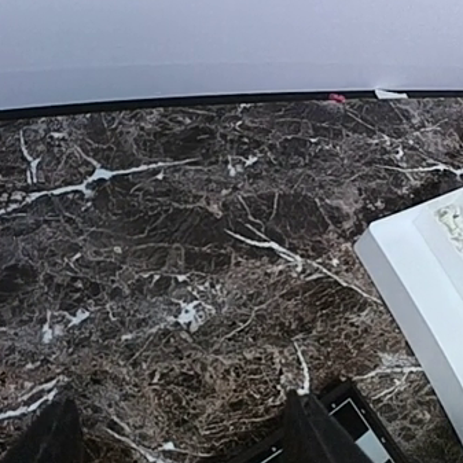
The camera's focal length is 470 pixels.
- right shift needed to reach the tray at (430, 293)?
- yes
- Report the distance the tray lies ahead of the fingertips along the gripper's heading.
- Looks like 28.0 cm.
